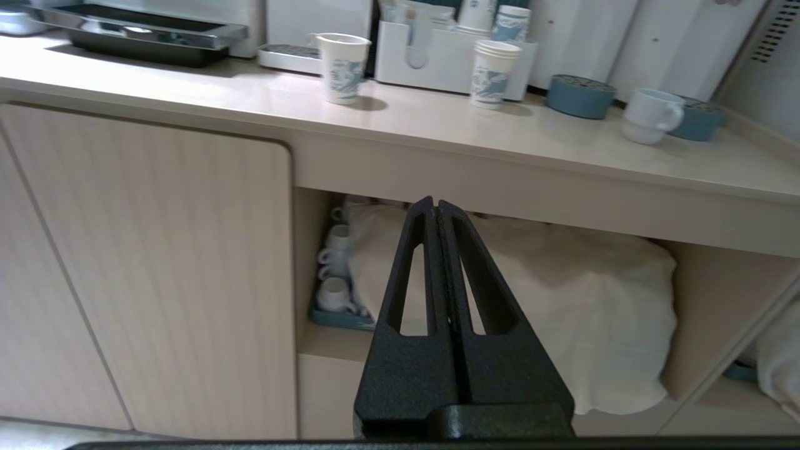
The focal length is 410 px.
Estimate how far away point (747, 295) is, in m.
0.72
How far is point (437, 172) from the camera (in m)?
0.58
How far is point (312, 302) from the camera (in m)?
0.88
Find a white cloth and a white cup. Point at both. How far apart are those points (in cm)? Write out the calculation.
White cloth: at (587, 277), depth: about 81.5 cm
White cup: at (495, 54), depth: about 65.5 cm
Gap in the image plane: about 43.9 cm
Depth gap = 81.5 - 65.5 = 16.0 cm
Total distance = sqrt(gap in the image plane^2 + depth gap^2) = sqrt(43.9^2 + 16.0^2) = 46.7 cm
